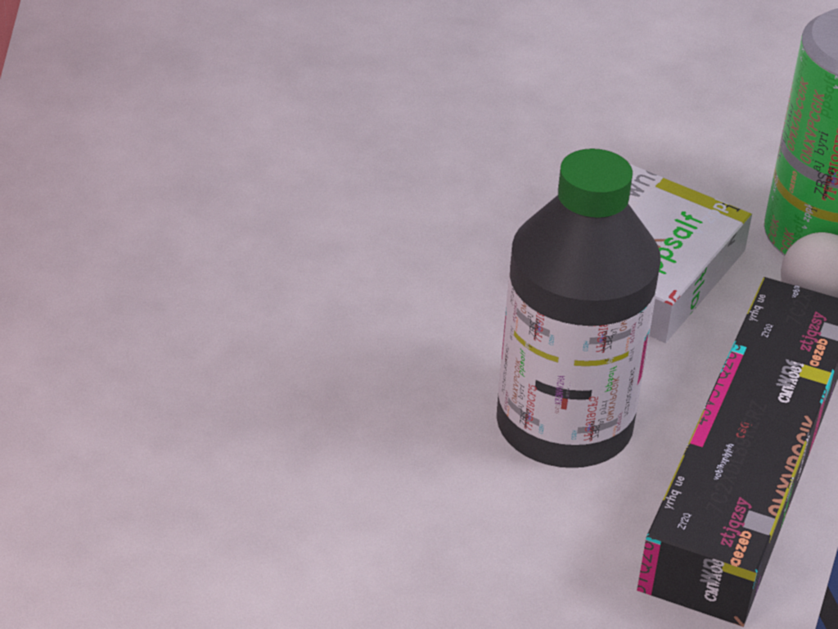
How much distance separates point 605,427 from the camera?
835mm

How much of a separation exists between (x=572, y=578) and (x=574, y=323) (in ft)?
0.354

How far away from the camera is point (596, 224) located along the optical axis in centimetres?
77.8

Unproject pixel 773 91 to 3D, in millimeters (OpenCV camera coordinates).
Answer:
(203, -128, 1080)

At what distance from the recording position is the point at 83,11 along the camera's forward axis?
1114 mm

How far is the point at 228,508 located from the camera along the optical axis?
821mm

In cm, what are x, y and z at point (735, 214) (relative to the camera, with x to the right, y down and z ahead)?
(15.9, -5.0, 95.0)

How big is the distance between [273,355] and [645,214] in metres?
0.202

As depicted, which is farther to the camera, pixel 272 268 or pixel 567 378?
pixel 272 268

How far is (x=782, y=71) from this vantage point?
3.595 feet

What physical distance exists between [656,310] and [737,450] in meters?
0.113

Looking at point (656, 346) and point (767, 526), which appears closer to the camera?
point (767, 526)

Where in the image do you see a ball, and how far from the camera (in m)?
(813, 264), 0.909 m

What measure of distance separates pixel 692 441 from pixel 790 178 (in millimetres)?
185

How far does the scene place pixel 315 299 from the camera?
0.927 meters

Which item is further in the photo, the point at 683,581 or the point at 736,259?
the point at 736,259

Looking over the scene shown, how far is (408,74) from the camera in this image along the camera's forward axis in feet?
3.538

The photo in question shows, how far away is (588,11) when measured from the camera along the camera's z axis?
1.136 meters
